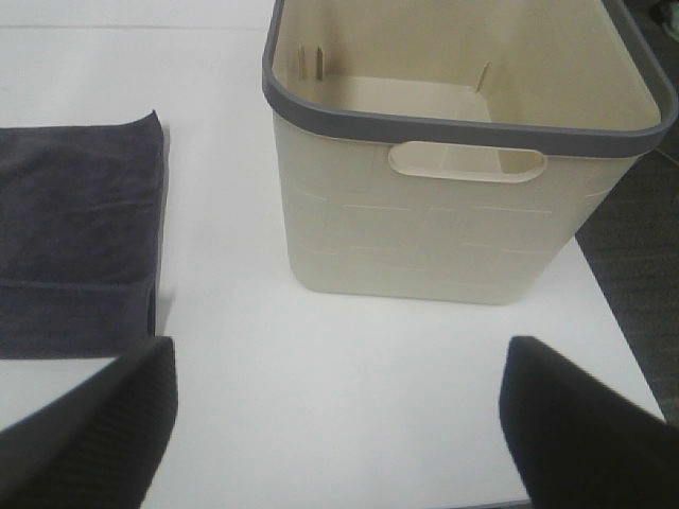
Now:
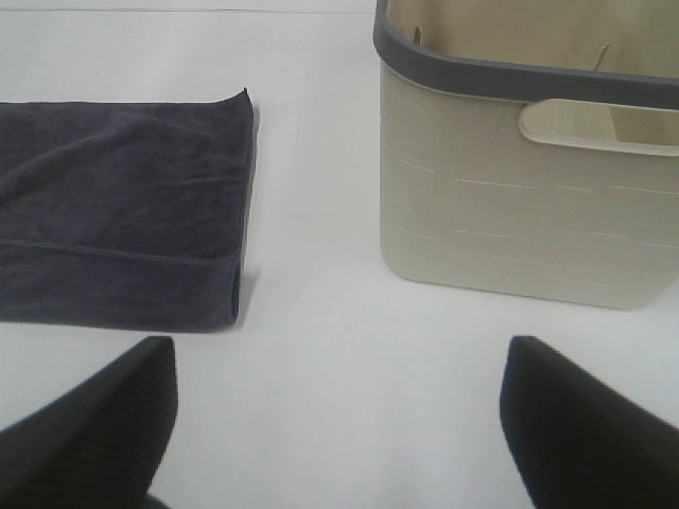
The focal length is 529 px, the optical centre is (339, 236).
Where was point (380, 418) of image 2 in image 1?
[292, 420]
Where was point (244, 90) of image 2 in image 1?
[153, 112]
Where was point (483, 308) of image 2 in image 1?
[383, 311]
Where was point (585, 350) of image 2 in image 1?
[469, 342]
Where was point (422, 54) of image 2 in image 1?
[302, 106]
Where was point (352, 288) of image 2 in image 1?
[265, 302]
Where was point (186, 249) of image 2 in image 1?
[100, 275]
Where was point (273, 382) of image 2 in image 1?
[192, 397]
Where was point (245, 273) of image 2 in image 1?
[161, 294]
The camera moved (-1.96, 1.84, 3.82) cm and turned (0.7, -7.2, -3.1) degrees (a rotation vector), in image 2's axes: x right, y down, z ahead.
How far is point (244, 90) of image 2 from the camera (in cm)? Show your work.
Match in image 1: (153, 112)
Lens distortion: small
With the camera's turn undone = (153, 112) rotated by (-0.7, 7.2, 3.1) degrees = (232, 115)
Parallax in y = 115 − 90 = 25 px
Pixels from centre = 115 − 236 = -121 px
Depth = (focal length × move down − pixels from centre × move ahead) ÷ parallax = (529 × 1.84 − (-121) × 3.82) ÷ 25 = (973.36 − (-462.22)) ÷ 25 = 1435.58 ÷ 25 = 57.4 cm
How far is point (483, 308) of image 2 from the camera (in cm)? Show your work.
Match in image 1: (383, 311)
Lens distortion: small
With the camera's turn undone = (383, 311) rotated by (-0.7, 7.2, 3.1) degrees = (447, 323)
Parallax in x = 447 − 483 = -36 px
Pixels from centre = 447 − 339 = 108 px
Depth = (focal length × move right − pixels from centre × move ahead) ÷ parallax = (529 × (-1.96) − 108 × 3.82) ÷ (-36) = (-1036.84 − 412.56) ÷ (-36) = -1449.4 ÷ (-36) = 40.3 cm
